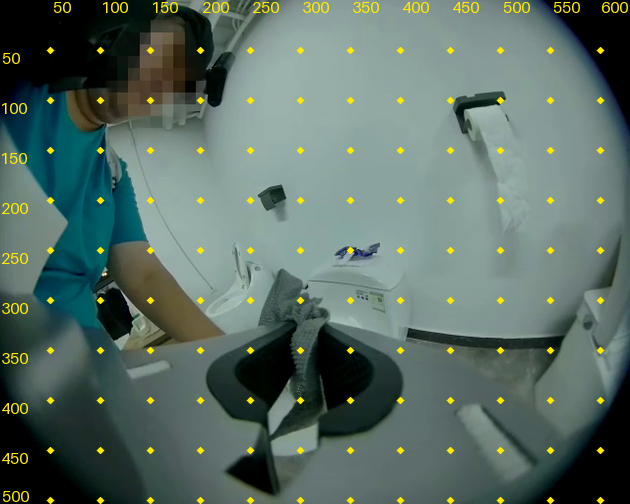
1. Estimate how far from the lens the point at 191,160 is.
1370 mm
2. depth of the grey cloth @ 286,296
116 mm
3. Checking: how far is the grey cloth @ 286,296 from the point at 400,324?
495 mm
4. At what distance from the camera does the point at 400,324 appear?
430 mm
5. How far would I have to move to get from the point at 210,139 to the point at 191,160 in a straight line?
348 mm
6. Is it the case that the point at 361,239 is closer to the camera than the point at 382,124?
no
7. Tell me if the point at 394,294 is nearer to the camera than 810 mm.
yes
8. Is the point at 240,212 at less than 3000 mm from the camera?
yes
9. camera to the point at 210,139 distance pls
1347 mm
